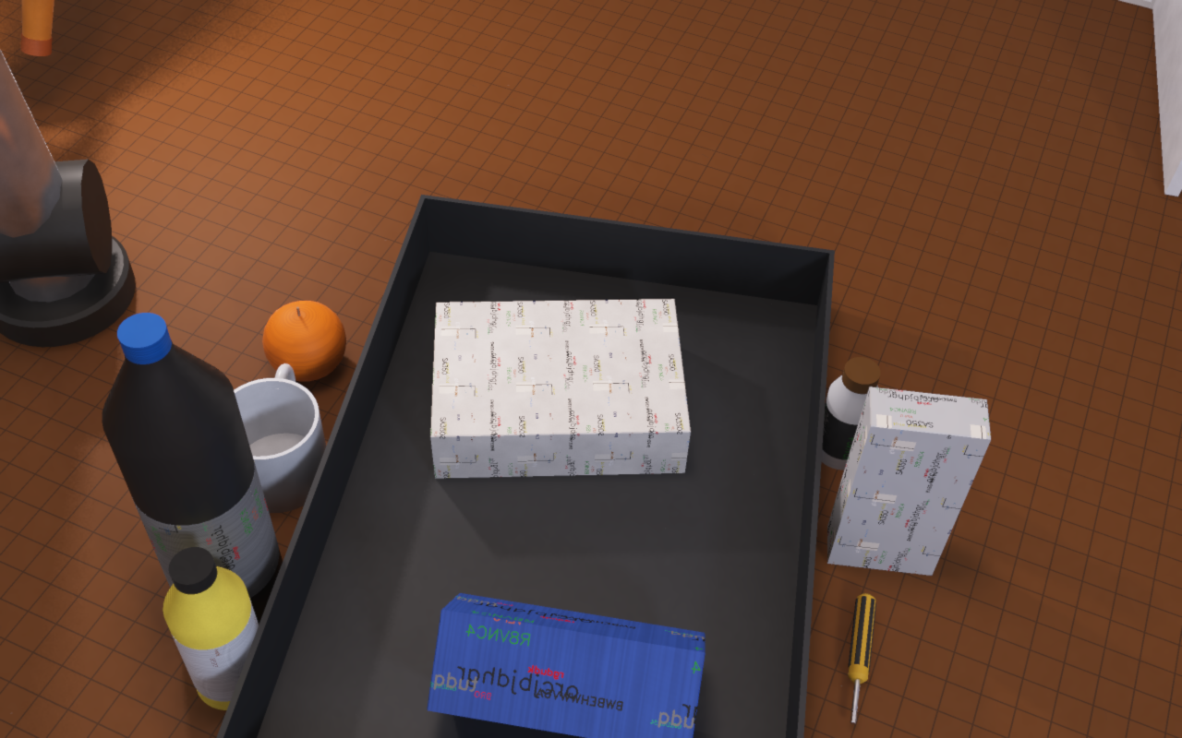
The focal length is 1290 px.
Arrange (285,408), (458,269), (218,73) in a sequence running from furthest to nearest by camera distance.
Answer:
(218,73)
(458,269)
(285,408)

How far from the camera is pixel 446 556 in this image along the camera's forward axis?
3.525 ft

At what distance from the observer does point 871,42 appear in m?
1.56

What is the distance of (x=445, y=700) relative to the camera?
92.9 cm

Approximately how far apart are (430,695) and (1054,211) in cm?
85.4

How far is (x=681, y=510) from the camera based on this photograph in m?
1.11

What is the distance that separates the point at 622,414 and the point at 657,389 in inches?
1.62

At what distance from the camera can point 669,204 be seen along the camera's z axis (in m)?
1.37

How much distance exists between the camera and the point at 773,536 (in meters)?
1.10

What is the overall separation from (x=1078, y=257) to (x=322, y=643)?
845 millimetres

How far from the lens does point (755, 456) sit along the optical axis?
1.15 meters

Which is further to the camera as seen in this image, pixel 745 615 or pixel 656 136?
pixel 656 136

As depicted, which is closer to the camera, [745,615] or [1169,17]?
[745,615]

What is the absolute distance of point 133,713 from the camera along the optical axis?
0.98m

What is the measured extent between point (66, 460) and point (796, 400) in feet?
2.14

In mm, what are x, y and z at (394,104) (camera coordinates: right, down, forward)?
(-221, -299, 1461)

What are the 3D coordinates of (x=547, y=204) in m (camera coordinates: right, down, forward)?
(-0.046, -0.173, 1.361)

